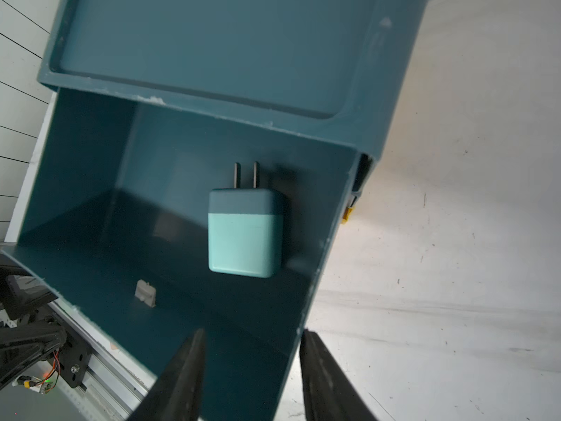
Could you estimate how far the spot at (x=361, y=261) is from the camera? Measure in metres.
0.283
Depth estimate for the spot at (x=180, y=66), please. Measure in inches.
4.0
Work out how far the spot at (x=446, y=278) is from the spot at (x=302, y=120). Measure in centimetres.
26.1
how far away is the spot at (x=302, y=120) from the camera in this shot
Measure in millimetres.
81
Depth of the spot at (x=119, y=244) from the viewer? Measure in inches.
7.2
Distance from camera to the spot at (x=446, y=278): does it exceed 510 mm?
No
